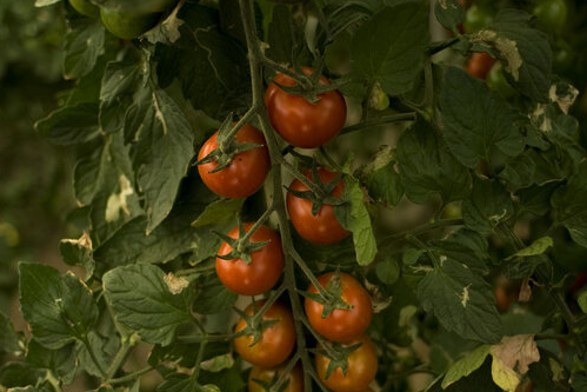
(1) Can u tell how long the green leaf at (162, 157) is
Use a full sentence.
Solution: A ruler laid along the green leaf at (162, 157) would read about 0.058m.
(2) Can I get the width of the ripe red tomato at (305, 113)? Use a full sentence.
Solution: The real-world width of the ripe red tomato at (305, 113) is close to 0.032m.
(3) I need the actual distance from the tomato calyx at (226, 146) to the green leaf at (162, 157), not the on-screen one. Use a full sentence.
Solution: The distance from the tomato calyx at (226, 146) to the green leaf at (162, 157) is 0.046m.
(4) From where this photo was taken, how far away is the ripe red tomato at (305, 113)? Use a full sentence.
Solution: In this image, the depth of the ripe red tomato at (305, 113) is roughly 0.311m.
